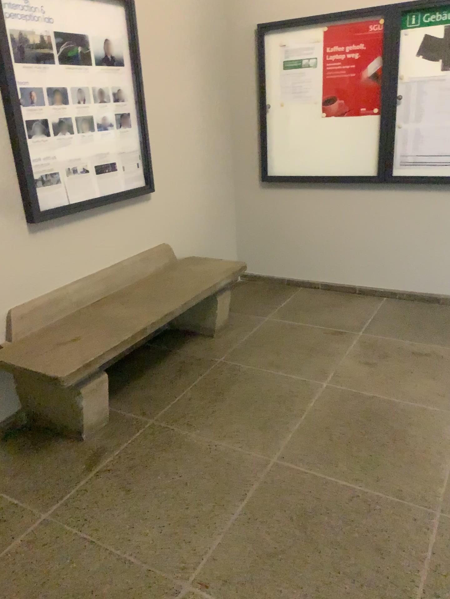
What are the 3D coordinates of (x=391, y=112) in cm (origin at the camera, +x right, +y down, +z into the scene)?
(112, -121, 334)

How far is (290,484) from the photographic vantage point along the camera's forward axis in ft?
6.68

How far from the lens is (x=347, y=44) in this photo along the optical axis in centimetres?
340

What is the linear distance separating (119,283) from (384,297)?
6.66 feet

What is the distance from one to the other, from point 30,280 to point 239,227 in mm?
2174

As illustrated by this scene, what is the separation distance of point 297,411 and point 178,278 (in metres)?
1.16

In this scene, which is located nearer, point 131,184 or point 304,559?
point 304,559

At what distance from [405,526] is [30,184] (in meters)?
2.21

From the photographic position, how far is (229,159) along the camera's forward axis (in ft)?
13.6

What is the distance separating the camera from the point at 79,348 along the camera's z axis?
2328 millimetres

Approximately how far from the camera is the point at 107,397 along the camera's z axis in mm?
2734

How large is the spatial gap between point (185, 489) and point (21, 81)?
1.96 meters

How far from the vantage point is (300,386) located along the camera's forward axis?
2.74 meters

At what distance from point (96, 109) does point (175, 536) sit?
2.21 metres

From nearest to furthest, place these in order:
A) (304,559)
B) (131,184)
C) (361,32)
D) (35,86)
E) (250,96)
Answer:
(304,559)
(35,86)
(131,184)
(361,32)
(250,96)

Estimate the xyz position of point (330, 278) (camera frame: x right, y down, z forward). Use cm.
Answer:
(87, -12, 405)

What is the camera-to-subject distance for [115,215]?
3025 mm

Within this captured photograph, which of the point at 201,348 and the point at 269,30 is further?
the point at 269,30

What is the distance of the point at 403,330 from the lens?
3297 mm

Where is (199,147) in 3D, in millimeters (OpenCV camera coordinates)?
(-186, -1097, 3738)

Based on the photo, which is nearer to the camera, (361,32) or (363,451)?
(363,451)

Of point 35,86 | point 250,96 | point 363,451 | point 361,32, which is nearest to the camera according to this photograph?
point 363,451

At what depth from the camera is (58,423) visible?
248cm
